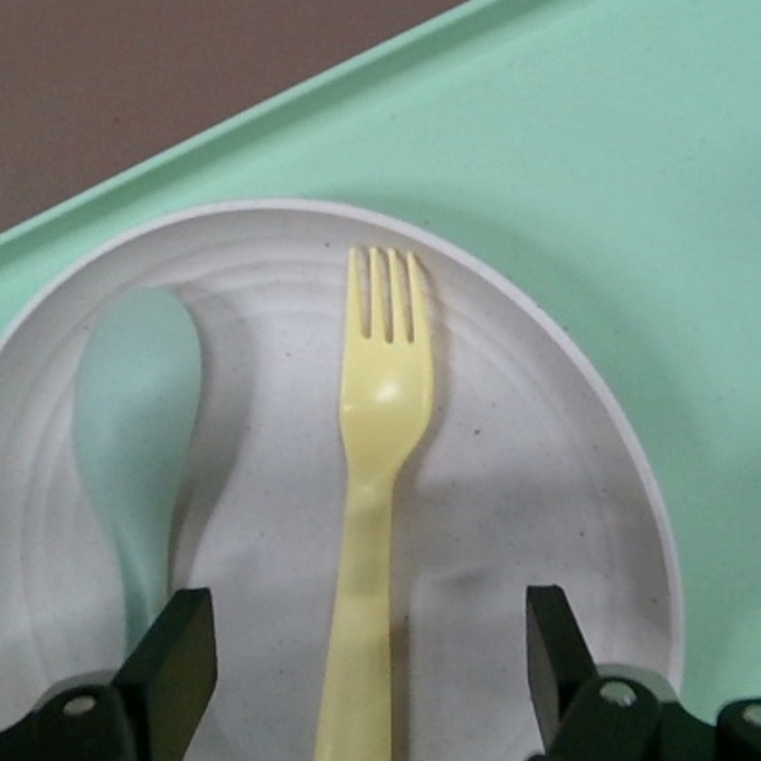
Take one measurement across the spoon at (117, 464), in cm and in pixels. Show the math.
True size ≈ 2.7 cm
Edge pixels: (78, 458), (182, 476)
Size in pixels = √((182 - 78)² + (476 - 458)²) = 106 px
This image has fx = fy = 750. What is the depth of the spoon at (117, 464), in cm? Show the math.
Distance from the camera = focal length · true size / size in pixels = 750 · 2.7 / 106 = 19.1 cm
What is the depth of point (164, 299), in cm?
19.4
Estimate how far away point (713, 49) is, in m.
0.181
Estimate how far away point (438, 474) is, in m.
0.196
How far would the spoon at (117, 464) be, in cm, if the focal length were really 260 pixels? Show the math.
Distance from the camera = focal length · true size / size in pixels = 260 · 2.7 / 106 = 6.6 cm
